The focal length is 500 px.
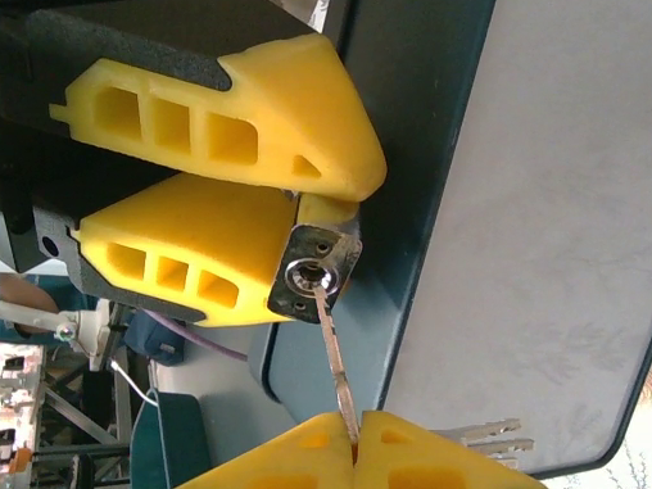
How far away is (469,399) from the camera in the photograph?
142 mm

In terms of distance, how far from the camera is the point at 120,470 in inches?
117.56

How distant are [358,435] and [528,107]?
90mm

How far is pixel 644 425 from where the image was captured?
9.12 inches

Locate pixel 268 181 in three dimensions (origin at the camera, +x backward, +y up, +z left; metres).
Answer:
(-0.104, 0.013, 0.012)

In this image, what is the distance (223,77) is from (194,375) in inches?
29.63

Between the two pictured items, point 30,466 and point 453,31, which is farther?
point 30,466

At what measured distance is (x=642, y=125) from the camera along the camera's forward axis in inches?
5.58

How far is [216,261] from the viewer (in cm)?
12.1

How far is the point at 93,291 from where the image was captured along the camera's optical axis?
13.4 cm

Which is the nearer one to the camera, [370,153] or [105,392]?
[370,153]

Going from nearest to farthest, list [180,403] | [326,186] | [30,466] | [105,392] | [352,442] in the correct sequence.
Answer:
[352,442], [326,186], [180,403], [30,466], [105,392]

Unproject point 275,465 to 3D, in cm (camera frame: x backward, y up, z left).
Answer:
(-7.2, -3.2, 0.7)

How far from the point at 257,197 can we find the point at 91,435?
12.939 ft

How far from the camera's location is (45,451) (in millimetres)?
3156

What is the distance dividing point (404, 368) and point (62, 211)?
0.306 ft

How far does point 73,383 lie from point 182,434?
367.4cm

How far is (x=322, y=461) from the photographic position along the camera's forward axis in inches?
2.84

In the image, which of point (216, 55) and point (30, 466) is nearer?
point (216, 55)

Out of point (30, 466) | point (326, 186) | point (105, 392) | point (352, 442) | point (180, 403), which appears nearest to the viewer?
point (352, 442)

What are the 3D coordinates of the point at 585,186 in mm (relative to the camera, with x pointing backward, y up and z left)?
(-139, 16, -74)

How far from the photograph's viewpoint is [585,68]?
0.128 m

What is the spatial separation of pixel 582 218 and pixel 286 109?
95mm
